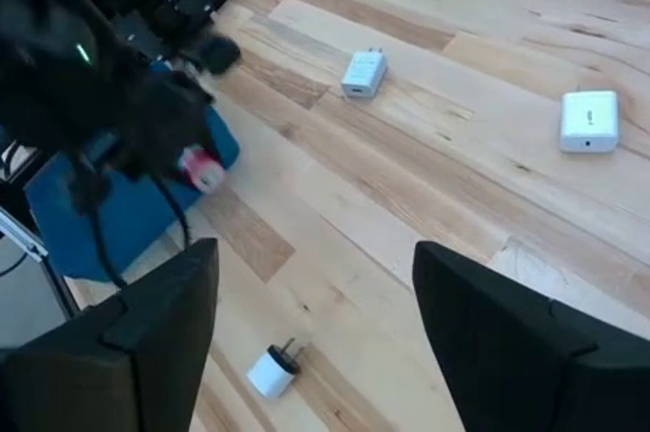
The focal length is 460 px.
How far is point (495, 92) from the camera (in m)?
0.454
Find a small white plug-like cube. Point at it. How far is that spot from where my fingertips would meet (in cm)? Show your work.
Where the fingertips would meet: pixel (319, 258), depth ≈ 10.9 cm
Small white plug-like cube: pixel (589, 119), depth ≈ 37.4 cm
Forward = object depth - fingertip depth = 37.4 - 10.9 = 26.5 cm
Right of the fingertips ≈ 24.9 cm
Down from the fingertips ≈ -6.9 cm
Total distance = √(forward² + right² + down²) = √(26.5² + 24.9² + (-6.9)²) = 37.0 cm
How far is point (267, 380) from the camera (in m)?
0.390
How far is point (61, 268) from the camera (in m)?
0.505
